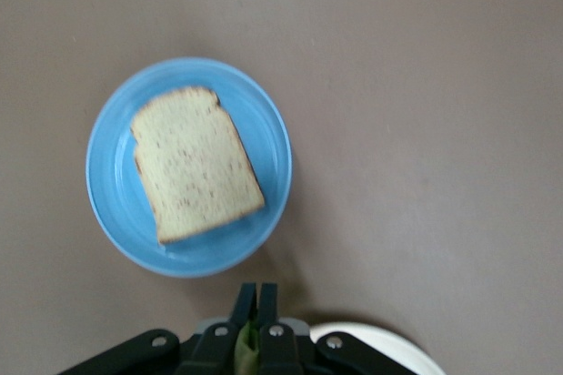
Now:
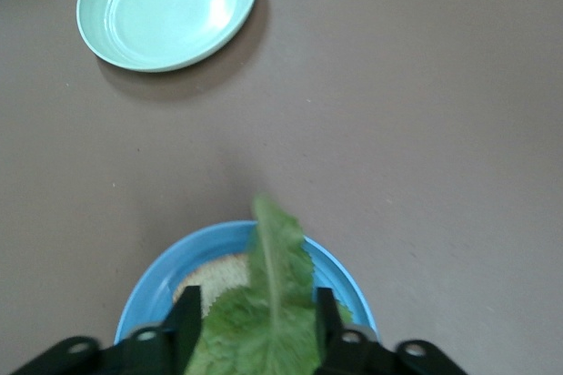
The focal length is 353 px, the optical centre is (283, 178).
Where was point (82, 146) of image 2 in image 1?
[39, 0]
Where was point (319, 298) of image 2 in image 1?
on the gripper
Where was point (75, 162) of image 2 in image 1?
[36, 16]
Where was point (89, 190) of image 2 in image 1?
[53, 42]
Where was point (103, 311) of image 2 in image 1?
[78, 142]
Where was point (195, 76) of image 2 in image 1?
out of view
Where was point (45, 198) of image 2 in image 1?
[15, 51]
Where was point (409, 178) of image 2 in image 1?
[332, 18]
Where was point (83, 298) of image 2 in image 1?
[60, 133]
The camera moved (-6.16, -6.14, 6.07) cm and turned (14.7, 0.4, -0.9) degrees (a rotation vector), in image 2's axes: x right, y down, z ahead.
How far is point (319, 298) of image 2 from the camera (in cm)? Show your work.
In image 1: it moves with the camera, so can't triangulate
Estimated depth ≈ 14.3 cm
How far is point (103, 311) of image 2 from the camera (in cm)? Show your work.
In image 1: (78, 142)
Lens distortion: small
Without the rotation = (78, 142) rotated by (-14.7, -0.4, 0.9) degrees = (73, 230)
Disparity in y = 230 − 311 = -81 px
Pixels from centre = 230 − 178 = 52 px
Depth = (focal length × move down − pixels from centre × move ahead) ÷ disparity = (353 × (-6.14) − 52 × 6.07) ÷ (-81) = (-2167.42 − 315.64) ÷ (-81) = -2483.06 ÷ (-81) = 30.7 cm
